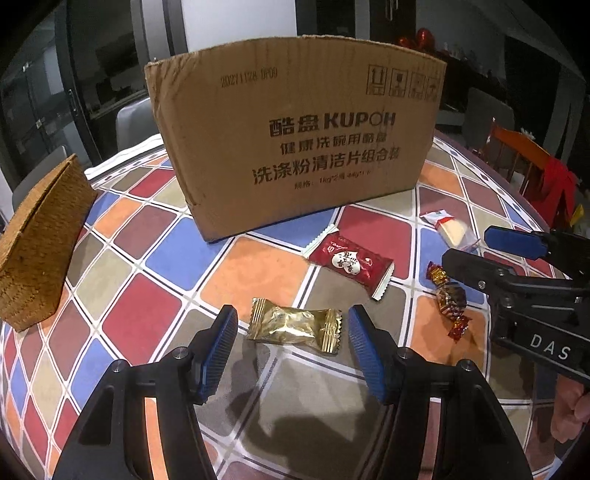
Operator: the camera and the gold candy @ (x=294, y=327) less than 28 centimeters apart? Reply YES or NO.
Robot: YES
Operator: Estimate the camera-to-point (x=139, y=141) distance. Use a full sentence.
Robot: The range from the camera to point (x=139, y=141) is 42.9 centimeters.
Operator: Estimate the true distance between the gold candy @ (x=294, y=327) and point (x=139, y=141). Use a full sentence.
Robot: The direct distance between the gold candy @ (x=294, y=327) and point (x=139, y=141) works out to 58.6 centimeters.
